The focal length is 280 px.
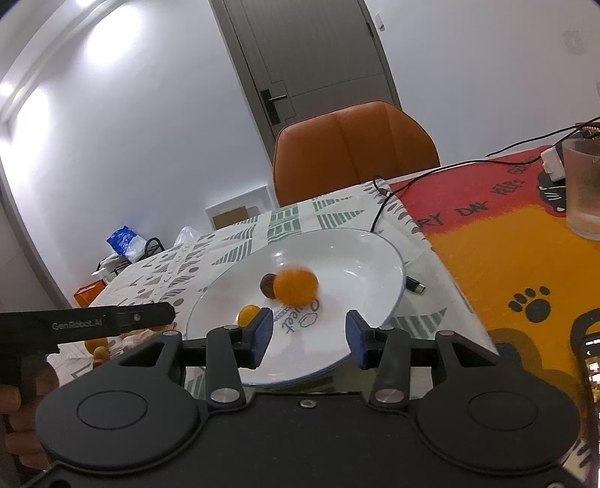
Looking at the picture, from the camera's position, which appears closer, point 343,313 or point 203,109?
point 343,313

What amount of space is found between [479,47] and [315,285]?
922 mm

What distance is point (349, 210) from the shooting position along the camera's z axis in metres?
0.44

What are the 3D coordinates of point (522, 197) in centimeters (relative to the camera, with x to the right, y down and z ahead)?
(31.1, -7.4, 31.5)

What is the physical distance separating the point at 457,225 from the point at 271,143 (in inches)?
59.08

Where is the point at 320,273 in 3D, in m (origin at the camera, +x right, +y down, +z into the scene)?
(0.013, 0.027, 0.298)

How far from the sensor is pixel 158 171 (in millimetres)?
1668

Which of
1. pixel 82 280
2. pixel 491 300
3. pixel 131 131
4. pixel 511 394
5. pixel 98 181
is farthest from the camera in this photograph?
pixel 82 280

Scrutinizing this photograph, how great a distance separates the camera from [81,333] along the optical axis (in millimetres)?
108

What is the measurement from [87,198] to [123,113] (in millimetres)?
770

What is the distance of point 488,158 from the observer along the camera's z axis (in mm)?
481

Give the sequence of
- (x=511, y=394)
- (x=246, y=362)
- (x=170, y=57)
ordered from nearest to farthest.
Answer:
(x=511, y=394) < (x=246, y=362) < (x=170, y=57)

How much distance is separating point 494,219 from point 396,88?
1.53 meters

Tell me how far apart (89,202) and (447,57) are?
98.89 inches

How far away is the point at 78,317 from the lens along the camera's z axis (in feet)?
0.35

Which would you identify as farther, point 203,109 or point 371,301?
point 203,109

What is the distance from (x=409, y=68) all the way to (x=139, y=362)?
5.144 feet

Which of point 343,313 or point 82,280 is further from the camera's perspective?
point 82,280

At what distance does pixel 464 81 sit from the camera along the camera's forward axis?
0.78 meters

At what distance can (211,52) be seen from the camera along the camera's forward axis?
1335 millimetres

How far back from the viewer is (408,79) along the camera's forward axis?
4.093 feet

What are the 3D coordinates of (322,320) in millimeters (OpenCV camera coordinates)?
(13, 64, 243)

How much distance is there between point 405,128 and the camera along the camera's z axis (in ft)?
2.34
